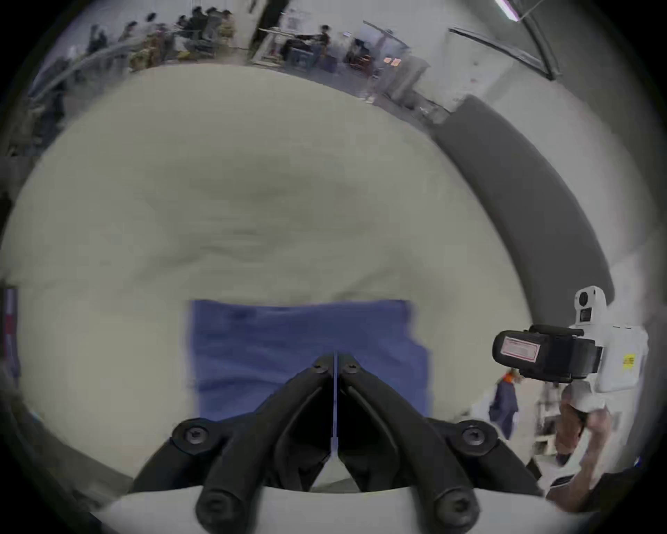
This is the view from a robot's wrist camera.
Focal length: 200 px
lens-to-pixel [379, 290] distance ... 306 millimeters
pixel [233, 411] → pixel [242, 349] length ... 70 millimeters
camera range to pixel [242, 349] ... 186 millimeters
